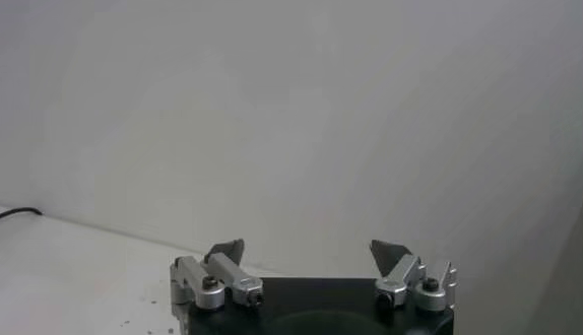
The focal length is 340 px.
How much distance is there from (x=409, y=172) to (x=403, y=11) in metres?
0.24

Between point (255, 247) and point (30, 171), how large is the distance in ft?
1.31

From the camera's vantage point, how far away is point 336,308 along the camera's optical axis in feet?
0.47

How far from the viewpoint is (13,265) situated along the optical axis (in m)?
0.42

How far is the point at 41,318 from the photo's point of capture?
0.34 meters

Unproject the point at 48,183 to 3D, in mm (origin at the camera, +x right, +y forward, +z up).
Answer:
(-411, 565, -27)

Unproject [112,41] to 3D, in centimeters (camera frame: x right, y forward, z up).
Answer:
(-27.9, 52.4, 19.7)

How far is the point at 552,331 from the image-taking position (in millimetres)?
546

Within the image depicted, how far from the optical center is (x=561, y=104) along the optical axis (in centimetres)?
48.7

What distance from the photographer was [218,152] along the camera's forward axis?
539 mm

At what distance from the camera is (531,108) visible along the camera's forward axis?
0.49 m

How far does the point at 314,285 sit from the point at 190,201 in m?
0.43

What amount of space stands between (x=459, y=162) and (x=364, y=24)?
0.25 m

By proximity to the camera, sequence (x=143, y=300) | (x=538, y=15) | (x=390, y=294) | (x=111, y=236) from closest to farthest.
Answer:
(x=390, y=294), (x=143, y=300), (x=538, y=15), (x=111, y=236)

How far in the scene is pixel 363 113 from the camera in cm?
51.1

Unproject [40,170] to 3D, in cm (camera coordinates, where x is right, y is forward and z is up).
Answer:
(-42.2, 56.3, -0.4)

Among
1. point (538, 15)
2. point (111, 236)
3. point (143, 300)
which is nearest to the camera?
point (143, 300)

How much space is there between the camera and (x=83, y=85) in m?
0.54

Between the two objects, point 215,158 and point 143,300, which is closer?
point 143,300

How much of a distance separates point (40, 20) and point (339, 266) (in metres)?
0.62

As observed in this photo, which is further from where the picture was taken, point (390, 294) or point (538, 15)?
point (538, 15)

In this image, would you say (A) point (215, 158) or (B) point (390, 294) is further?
(A) point (215, 158)

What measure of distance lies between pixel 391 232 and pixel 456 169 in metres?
0.14
